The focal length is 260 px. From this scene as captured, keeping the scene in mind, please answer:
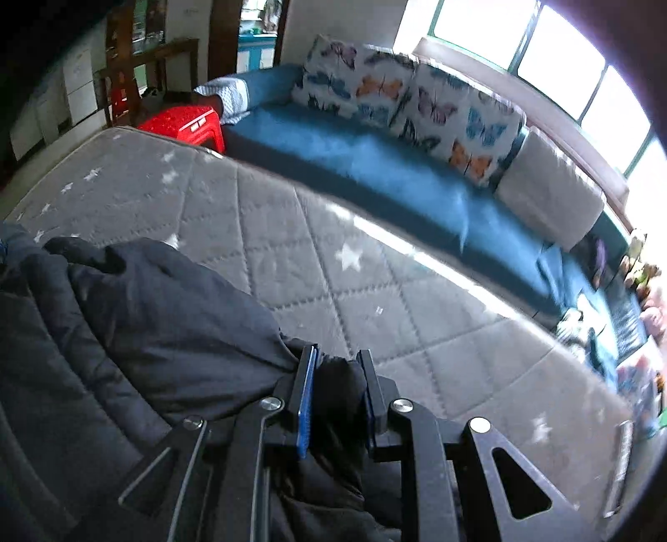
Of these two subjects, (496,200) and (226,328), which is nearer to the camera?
(226,328)

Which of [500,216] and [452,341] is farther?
[500,216]

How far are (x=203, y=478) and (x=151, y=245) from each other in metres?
0.145

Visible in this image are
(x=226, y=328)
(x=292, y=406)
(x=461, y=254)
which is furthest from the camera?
(x=461, y=254)

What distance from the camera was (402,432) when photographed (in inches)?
2.60

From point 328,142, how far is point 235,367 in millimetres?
854

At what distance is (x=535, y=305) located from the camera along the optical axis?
2.078 feet

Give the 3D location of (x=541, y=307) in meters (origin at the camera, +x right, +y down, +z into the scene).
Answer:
(0.653, 0.060, 0.625)

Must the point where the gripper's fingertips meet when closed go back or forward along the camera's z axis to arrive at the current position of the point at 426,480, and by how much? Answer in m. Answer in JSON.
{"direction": "back", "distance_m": 0.085}

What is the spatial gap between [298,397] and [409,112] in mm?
1150

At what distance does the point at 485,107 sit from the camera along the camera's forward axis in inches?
28.32

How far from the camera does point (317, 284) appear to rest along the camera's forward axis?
0.149 metres

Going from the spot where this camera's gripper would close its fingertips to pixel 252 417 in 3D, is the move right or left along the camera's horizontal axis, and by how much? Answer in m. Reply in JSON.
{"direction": "left", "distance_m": 0.026}

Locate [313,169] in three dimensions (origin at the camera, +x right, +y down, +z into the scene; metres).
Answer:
(-0.067, -0.352, 0.709)

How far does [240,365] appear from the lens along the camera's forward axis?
113 mm

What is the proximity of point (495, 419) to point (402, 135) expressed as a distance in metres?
1.109

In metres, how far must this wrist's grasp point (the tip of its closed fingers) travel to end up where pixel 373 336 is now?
0.023

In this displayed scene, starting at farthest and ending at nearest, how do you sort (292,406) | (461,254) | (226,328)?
(461,254)
(226,328)
(292,406)

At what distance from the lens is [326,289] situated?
14.8 centimetres

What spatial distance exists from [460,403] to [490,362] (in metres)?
0.037

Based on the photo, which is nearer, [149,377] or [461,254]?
[149,377]

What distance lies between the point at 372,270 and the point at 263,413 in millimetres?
115

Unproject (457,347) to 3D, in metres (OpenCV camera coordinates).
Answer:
(0.073, 0.035, 0.139)

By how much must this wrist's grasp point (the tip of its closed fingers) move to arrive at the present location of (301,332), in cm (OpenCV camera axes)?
(-1.9, -1.4, 0.1)

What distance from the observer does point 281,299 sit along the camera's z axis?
0.139 meters

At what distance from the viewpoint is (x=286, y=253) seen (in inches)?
6.18

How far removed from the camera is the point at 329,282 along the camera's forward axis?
15.1 centimetres
